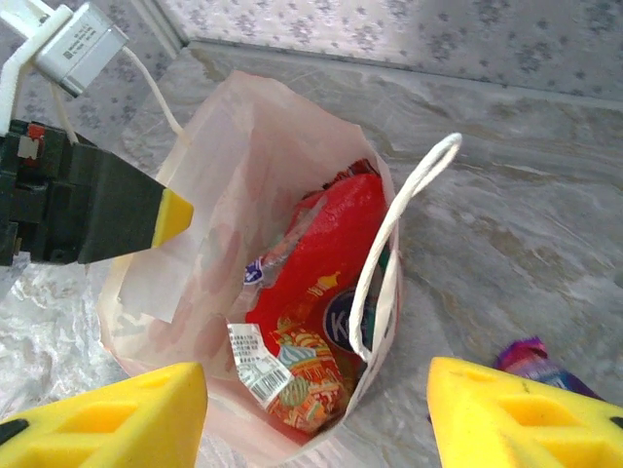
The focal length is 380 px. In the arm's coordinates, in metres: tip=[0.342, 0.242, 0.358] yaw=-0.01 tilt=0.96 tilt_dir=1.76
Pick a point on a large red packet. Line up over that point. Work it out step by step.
Large red packet: pixel (331, 245)
Where the gripper would land: (409, 421)
Error right in the image ≈ -0.026 m
Error up in the image ≈ 0.103 m
Image right, in the arm's axes = (cos(yaw), sin(yaw)) = (cos(-0.01), sin(-0.01)) = (1.000, -0.010)
Image up, in the arm's axes = (-sin(yaw), cos(yaw)) = (0.010, 1.000)
Move = error right × image right + error up × image up = -0.026 × (1.000, -0.010) + 0.103 × (0.010, 1.000) = (-0.025, 0.103) m
Target = tip + move = (0.342, 0.242) + (-0.025, 0.103) = (0.317, 0.345) m
Distance to move = √((-0.025)² + 0.103²) = 0.106 m
Lined up before moving (within 0.02 m)? 0.106 ≥ 0.02, so no
